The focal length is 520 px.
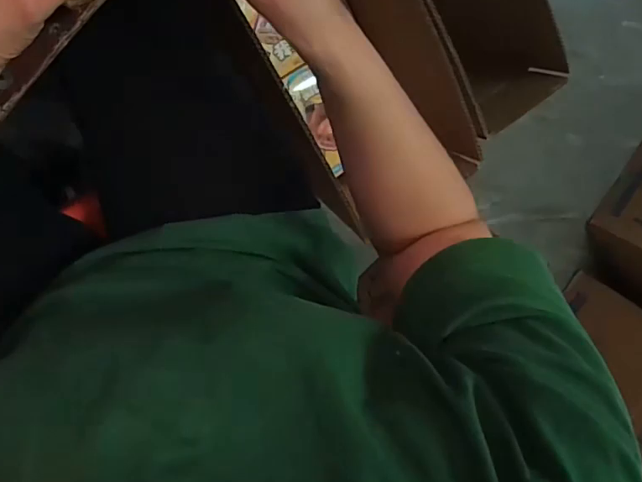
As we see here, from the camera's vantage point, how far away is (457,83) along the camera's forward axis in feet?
2.211

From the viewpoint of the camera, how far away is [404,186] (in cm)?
35.7

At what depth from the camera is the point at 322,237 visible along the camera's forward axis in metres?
0.496

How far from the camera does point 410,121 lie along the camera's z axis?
34.4cm

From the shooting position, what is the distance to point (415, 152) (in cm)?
35.0

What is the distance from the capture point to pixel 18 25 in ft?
0.792

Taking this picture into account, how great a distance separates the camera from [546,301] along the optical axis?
0.951 feet

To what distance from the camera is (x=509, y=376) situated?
0.224m
